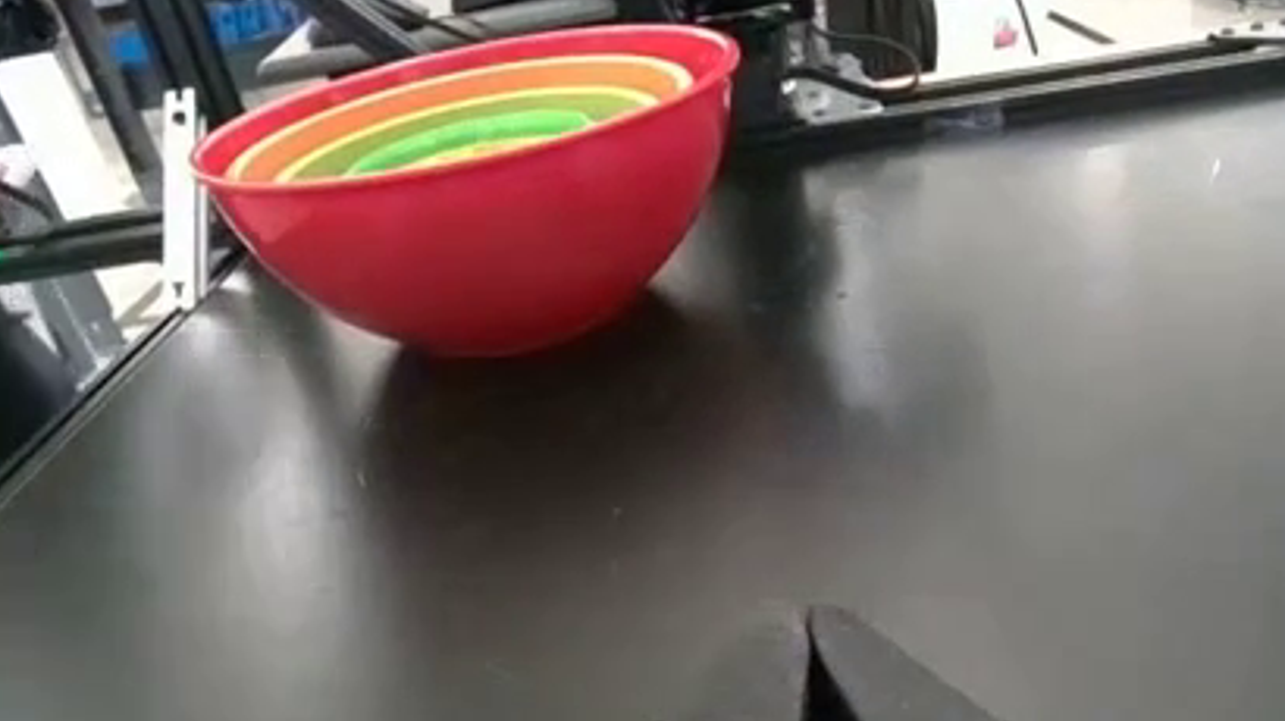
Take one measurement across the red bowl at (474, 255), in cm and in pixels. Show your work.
Actual size: about 21.7 cm
Opposite edges: (253, 248), (720, 154)
Size in the image = sqrt((720 - 253)^2 + (248 - 154)^2) = 476 px
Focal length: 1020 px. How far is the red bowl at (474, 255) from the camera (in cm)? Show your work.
Depth = focal length * actual size / size in the image = 1020 * 21.7 / 476 = 46.5 cm
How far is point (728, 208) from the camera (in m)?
0.605
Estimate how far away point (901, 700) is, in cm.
8.0
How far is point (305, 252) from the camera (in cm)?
44.1
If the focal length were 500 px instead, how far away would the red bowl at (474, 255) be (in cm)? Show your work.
Depth = focal length * actual size / size in the image = 500 * 21.7 / 476 = 22.8 cm
